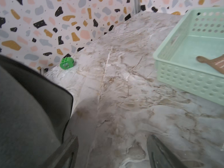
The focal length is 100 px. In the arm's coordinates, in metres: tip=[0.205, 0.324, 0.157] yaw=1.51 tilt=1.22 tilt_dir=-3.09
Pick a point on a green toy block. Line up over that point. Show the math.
Green toy block: pixel (66, 63)
Where the gripper would land: (133, 160)
Error right in the image ≈ -0.261 m
Error up in the image ≈ 0.347 m
Image right, in the arm's axes = (cos(yaw), sin(yaw)) = (cos(1.51), sin(1.51)) = (0.061, 0.998)
Image up, in the arm's axes = (-sin(yaw), cos(yaw)) = (-0.998, 0.061)
Move = error right × image right + error up × image up = -0.261 × (0.061, 0.998) + 0.347 × (-0.998, 0.061) = (-0.362, -0.239) m
Target = tip + move = (0.205, 0.324) + (-0.362, -0.239) = (-0.157, 0.085) m
Length of the move = √((-0.362)² + (-0.239)²) = 0.434 m
Lined up already (within 0.02 m)? 0.434 ≥ 0.02, so no
